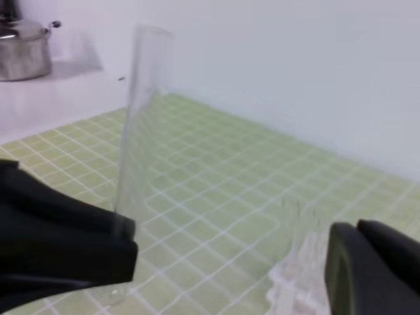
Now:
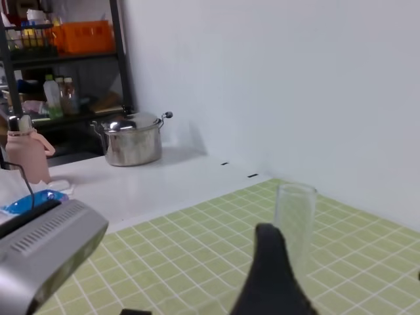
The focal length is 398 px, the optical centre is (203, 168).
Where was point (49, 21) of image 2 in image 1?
out of view
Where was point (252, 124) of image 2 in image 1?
[147, 35]
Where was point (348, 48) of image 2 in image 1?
out of view
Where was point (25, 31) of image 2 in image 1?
out of view
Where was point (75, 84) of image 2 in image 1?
out of view
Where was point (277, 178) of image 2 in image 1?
[173, 92]
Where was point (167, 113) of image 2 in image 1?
[54, 23]
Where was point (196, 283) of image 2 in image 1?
[86, 188]
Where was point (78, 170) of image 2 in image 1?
out of view
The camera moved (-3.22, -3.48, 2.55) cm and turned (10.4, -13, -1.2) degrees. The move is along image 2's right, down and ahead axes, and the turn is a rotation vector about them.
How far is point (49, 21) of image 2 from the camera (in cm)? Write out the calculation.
In image 1: out of view, so can't triangulate
Estimated depth ≈ 193.5 cm
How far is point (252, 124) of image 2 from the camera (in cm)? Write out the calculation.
In image 1: (147, 35)
Lens distortion: small
With the camera's turn undone = (147, 35) rotated by (-10.4, 13, 1.2) degrees = (240, 112)
Disparity in x = 240 - 252 = -12 px
Pixels from centre = 240 - 203 = 37 px
Depth = (focal length * move right - pixels from centre * move ahead) / disparity = (398 * (-3.22) - 37 * 2.55) / (-12) = (-1281.56 - 94.35) / (-12) = -1375.91 / (-12) = 114.7 cm
